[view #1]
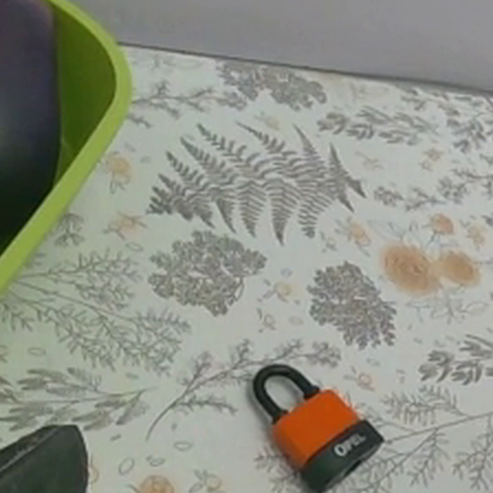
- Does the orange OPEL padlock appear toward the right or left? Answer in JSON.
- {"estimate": "right"}
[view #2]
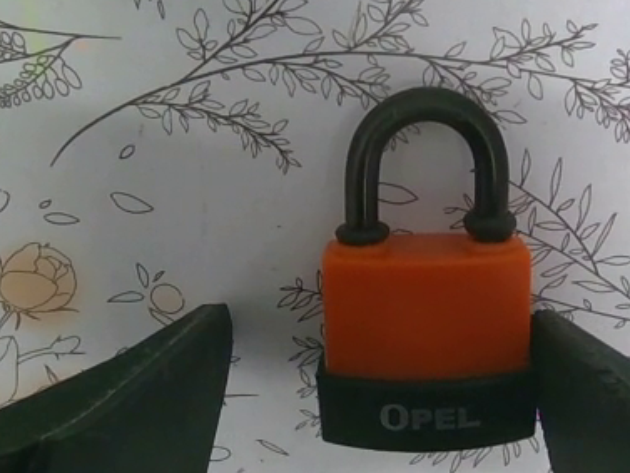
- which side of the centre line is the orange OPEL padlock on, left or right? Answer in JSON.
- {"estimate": "right"}
